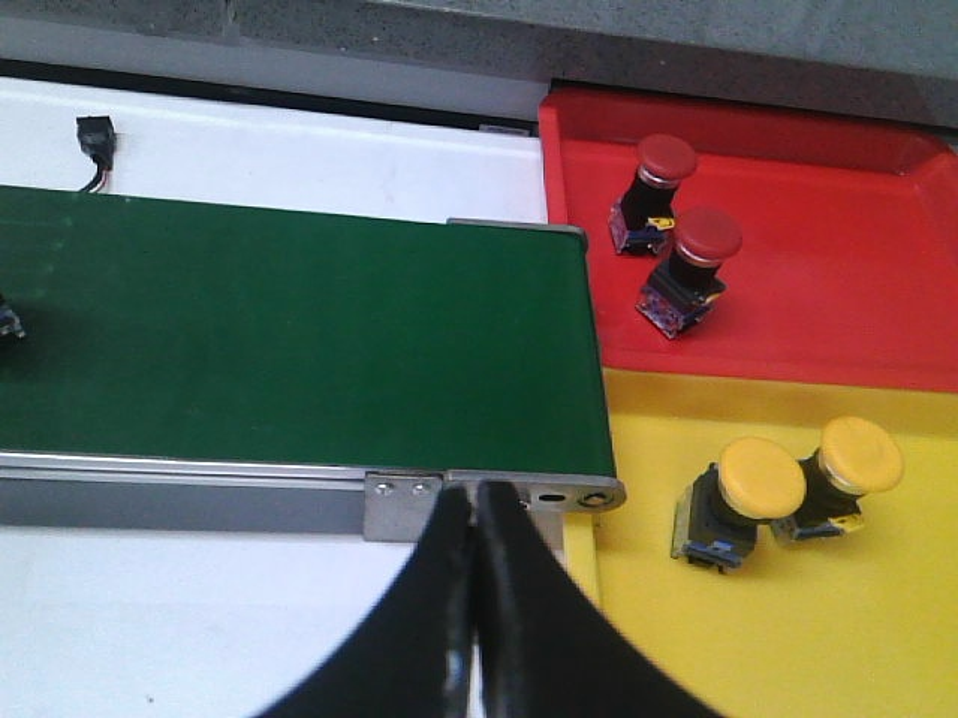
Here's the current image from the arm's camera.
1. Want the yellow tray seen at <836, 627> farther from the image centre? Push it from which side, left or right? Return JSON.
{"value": "left"}
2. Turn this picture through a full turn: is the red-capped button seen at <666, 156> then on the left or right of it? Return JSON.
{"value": "right"}
